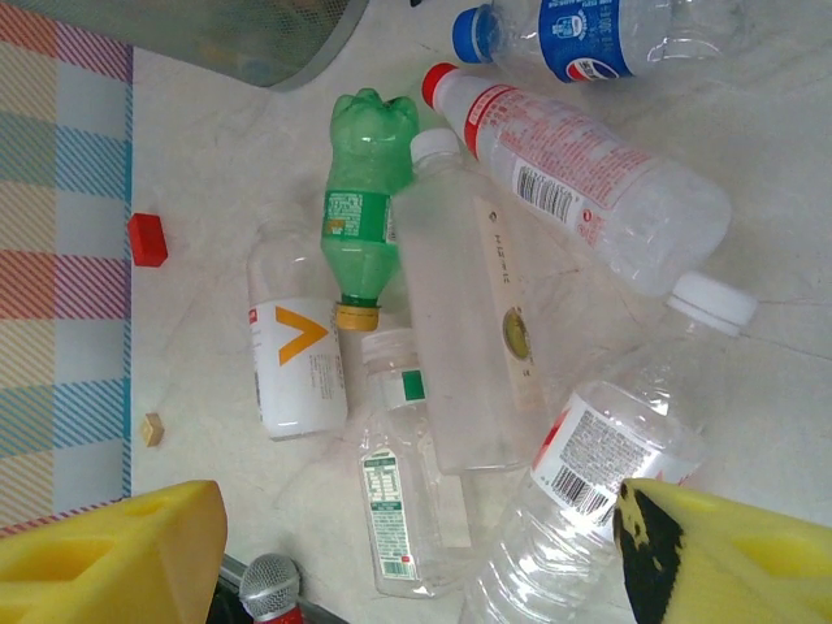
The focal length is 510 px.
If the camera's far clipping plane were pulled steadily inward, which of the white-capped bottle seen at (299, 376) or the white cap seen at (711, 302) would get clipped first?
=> the white-capped bottle
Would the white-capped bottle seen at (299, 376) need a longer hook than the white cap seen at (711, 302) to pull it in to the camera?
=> yes
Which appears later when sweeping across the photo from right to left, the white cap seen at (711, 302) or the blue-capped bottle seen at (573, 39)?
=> the blue-capped bottle
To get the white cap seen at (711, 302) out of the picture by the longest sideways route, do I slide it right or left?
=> left
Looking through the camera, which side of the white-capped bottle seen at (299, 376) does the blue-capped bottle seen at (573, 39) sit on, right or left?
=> right
